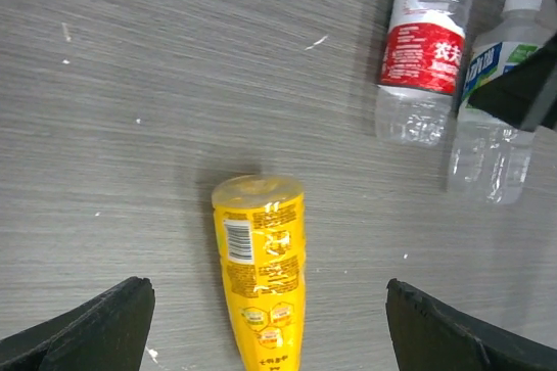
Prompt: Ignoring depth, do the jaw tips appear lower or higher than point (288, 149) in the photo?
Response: Lower.

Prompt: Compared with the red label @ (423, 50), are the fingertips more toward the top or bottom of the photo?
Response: Bottom.

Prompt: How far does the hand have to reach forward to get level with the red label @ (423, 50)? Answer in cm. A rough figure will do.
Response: 23 centimeters.

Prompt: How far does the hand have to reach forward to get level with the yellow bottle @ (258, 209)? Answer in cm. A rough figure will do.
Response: 11 centimeters.

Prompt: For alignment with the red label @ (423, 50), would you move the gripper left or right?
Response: Right.

